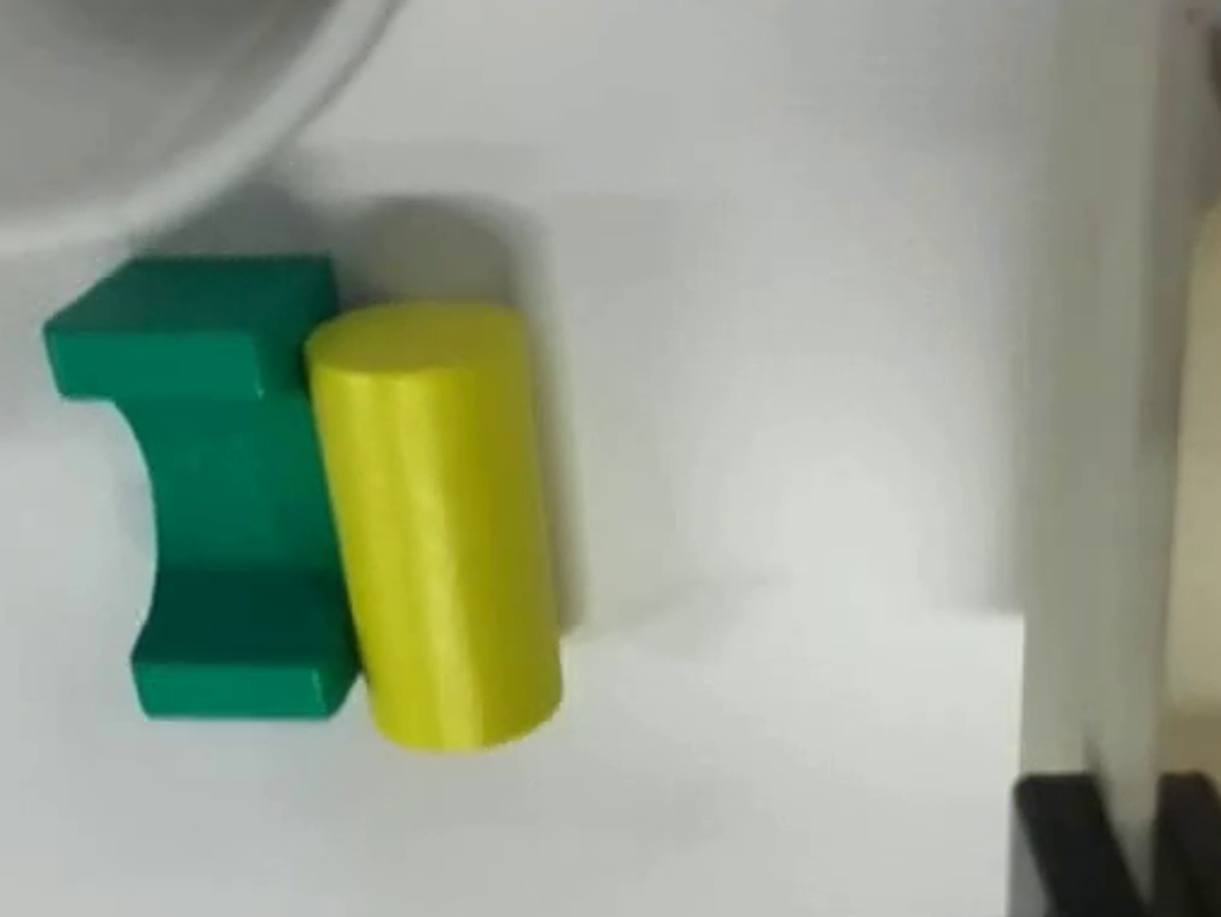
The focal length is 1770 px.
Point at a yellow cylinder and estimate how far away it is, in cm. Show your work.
Location: (421, 370)
Edges: (411, 305), (466, 748)
Apparent span = sqrt((466 - 411)^2 + (748 - 305)^2) = 446 px
True span ≈ 6.3 cm
Depth = focal length * true span / apparent span = 1770 * 6.3 / 446 = 25.0 cm
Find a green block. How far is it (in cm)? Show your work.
Location: (174, 346)
Edges: (187, 259), (212, 714)
Apparent span = sqrt((212 - 187)^2 + (714 - 259)^2) = 456 px
True span ≈ 6.4 cm
Depth = focal length * true span / apparent span = 1770 * 6.4 / 456 = 24.8 cm
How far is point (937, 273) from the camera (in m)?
0.242
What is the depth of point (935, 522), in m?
0.263
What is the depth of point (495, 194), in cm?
24.1
